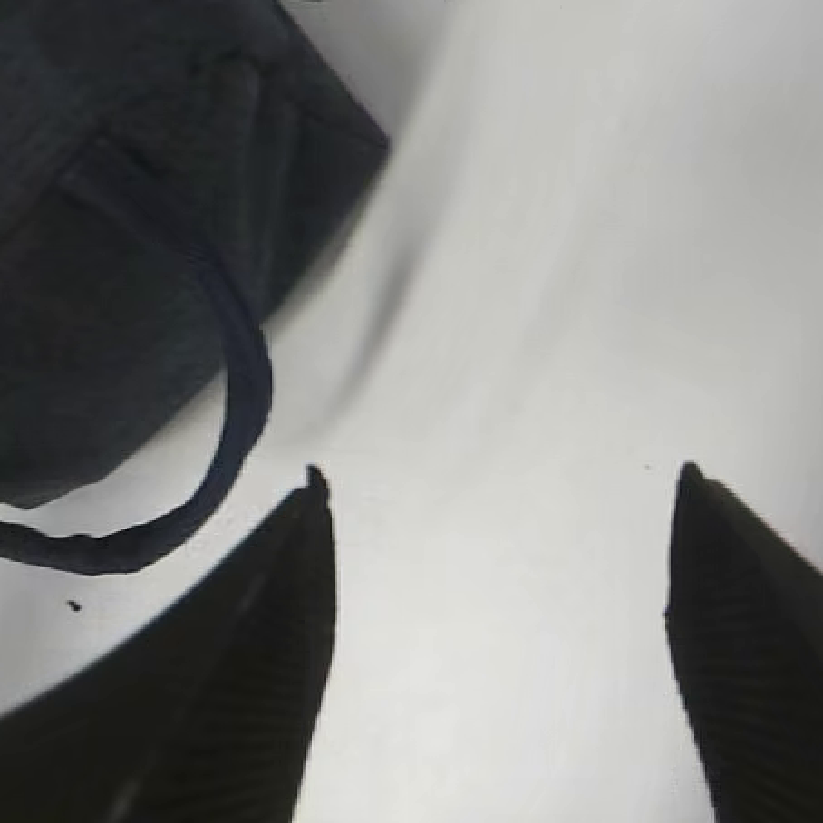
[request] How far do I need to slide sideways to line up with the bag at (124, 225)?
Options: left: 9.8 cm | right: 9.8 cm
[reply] left: 9.8 cm
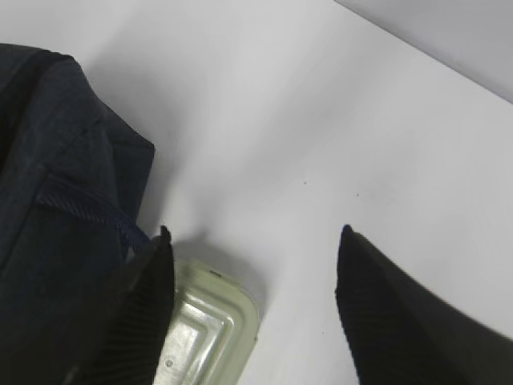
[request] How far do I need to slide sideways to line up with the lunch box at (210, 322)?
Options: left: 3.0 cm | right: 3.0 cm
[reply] left: 3.0 cm
